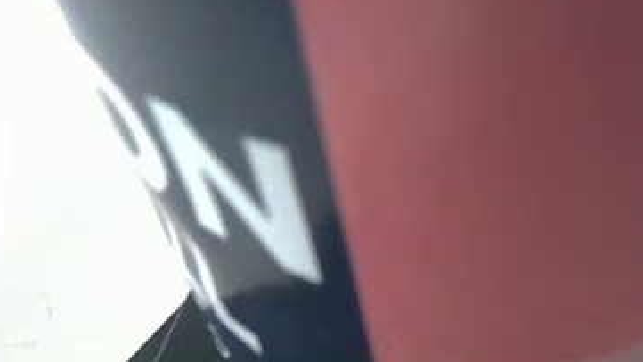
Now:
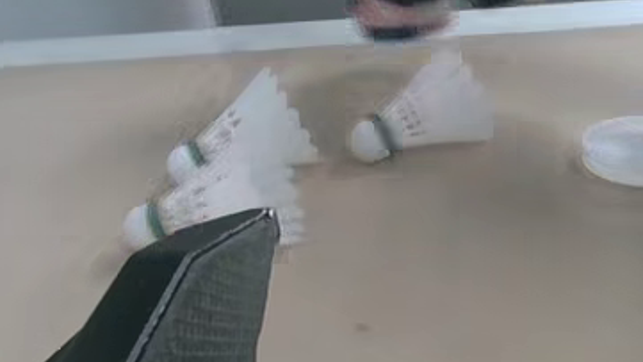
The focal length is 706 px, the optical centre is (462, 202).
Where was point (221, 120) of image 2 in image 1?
out of view
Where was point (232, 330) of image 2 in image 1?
on the gripper
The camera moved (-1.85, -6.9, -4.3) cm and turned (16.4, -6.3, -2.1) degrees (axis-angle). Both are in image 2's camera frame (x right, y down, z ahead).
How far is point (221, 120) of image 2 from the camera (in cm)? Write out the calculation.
Match in image 1: out of view, so can't triangulate
Estimated depth: about 38.0 cm
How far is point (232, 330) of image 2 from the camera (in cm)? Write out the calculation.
Match in image 1: it moves with the camera, so can't triangulate
Estimated depth: about 8.1 cm
